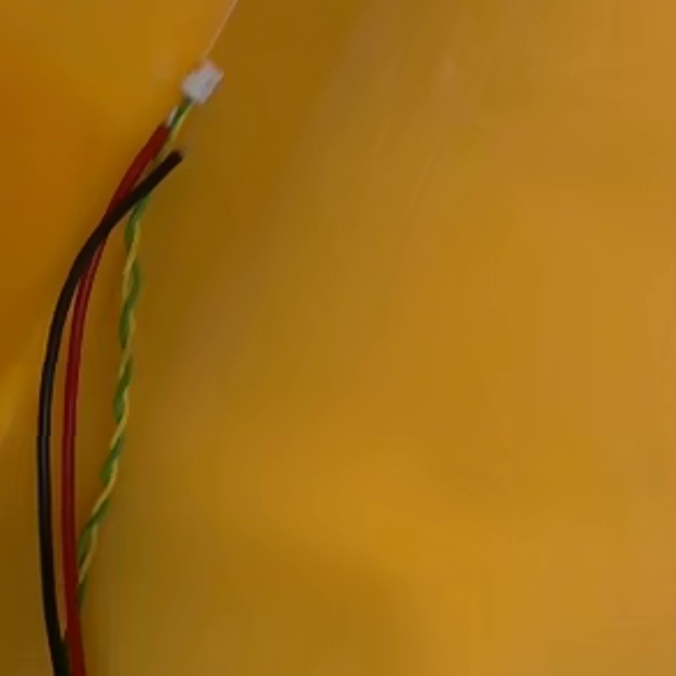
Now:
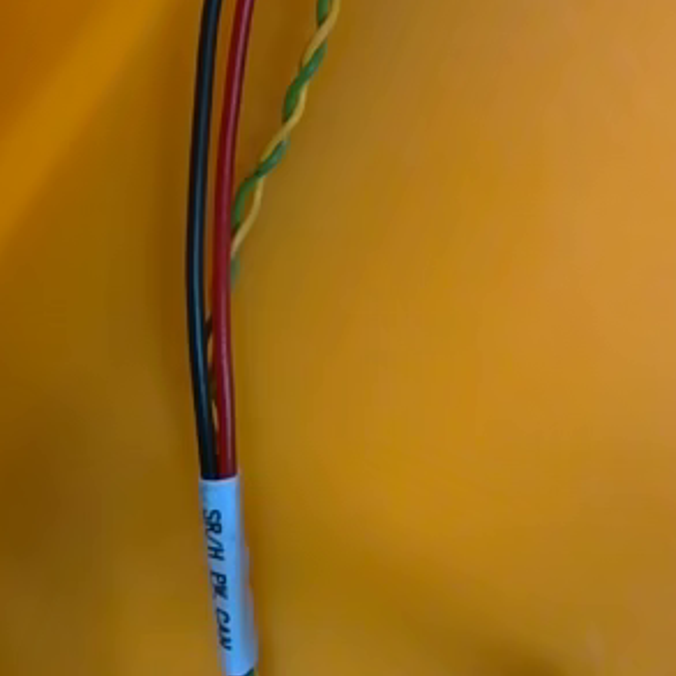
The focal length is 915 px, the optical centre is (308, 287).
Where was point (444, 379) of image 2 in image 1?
[233, 661]
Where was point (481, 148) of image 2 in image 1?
[236, 497]
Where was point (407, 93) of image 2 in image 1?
[182, 463]
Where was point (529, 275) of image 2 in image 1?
[280, 582]
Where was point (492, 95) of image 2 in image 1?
[238, 460]
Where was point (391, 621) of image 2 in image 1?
out of view
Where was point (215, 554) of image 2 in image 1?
out of view
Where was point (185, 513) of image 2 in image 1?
out of view
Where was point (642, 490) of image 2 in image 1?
out of view
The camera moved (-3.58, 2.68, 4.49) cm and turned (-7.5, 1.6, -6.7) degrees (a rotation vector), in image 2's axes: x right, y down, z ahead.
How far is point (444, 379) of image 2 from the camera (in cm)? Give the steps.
Same point in image 1: (233, 661)
Lens distortion: small
Corrected for the turn = (233, 661) rotated by (7.5, -1.6, 6.7) degrees = (176, 517)
Parallax in x = 176 - 444 = -268 px
Pixels from centre = 176 - 308 = -132 px
Depth = (focal length * move right - pixels from centre * move ahead) / parallax = (915 * (-3.58) - (-132) * 4.49) / (-268) = (-3275.7 - (-592.68)) / (-268) = -2683.02 / (-268) = 10.0 cm
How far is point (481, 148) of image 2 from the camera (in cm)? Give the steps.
Same point in image 1: (236, 497)
Lens distortion: small
Corrected for the turn = (236, 497) rotated by (7.5, -1.6, 6.7) degrees = (195, 364)
Parallax in x = 195 - 481 = -286 px
Pixels from centre = 195 - 308 = -113 px
Depth = (focal length * move right - pixels from centre * move ahead) / parallax = (915 * (-3.58) - (-113) * 4.49) / (-286) = (-3275.7 - (-507.37)) / (-286) = -2768.33 / (-286) = 9.7 cm
